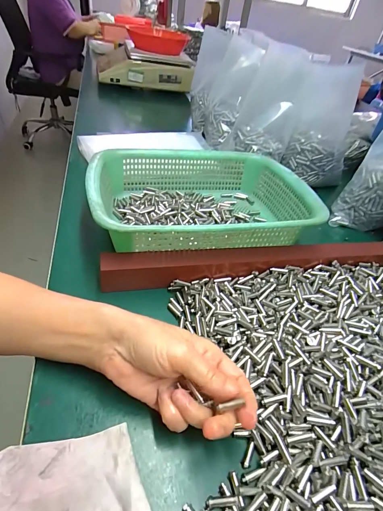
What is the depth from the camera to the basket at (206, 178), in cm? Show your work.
Edge pixels: (88, 205), (326, 205)
Physical size across the line of sight ≈ 34.8 cm
Size in pixels = 326 - 88 = 238 px
Focal length ≈ 290 px
Depth = focal length · physical size / size in pixels = 290 · 34.8 / 238 = 42.4 cm
